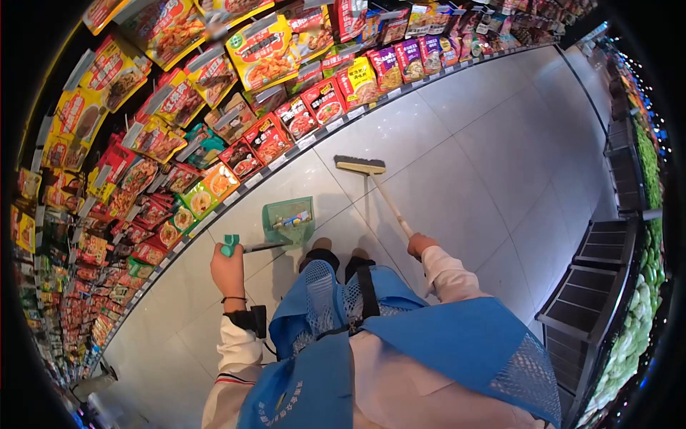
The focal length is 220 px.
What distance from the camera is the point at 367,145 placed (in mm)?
1182

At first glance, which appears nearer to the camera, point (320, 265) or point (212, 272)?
point (212, 272)

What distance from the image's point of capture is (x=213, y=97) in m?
0.52

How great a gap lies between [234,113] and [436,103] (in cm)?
122.2

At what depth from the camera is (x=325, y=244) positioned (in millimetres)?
1138

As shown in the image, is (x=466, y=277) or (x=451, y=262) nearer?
(x=466, y=277)

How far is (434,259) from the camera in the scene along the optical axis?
41.6 cm

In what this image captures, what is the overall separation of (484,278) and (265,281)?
1388 millimetres

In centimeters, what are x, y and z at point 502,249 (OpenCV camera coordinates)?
(107.2, 18.7, 121.5)

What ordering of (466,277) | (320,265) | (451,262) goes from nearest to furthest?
(466,277)
(451,262)
(320,265)

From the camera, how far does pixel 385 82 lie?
0.97 meters

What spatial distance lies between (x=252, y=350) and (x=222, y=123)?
69.1cm

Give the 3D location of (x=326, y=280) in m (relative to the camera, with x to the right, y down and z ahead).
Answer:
(-0.046, 0.135, 0.498)

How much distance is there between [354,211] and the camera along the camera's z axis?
117.1cm

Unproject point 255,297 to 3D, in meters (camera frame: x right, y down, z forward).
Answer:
(-0.509, 0.421, 1.104)

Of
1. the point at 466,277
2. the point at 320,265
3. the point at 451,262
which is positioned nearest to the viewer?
the point at 466,277

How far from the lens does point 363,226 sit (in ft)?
3.81

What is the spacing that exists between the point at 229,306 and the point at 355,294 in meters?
0.24

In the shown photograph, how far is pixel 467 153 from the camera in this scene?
1177 millimetres

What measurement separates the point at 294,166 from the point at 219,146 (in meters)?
0.48

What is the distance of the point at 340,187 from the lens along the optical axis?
1190mm

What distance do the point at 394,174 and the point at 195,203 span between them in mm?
1083
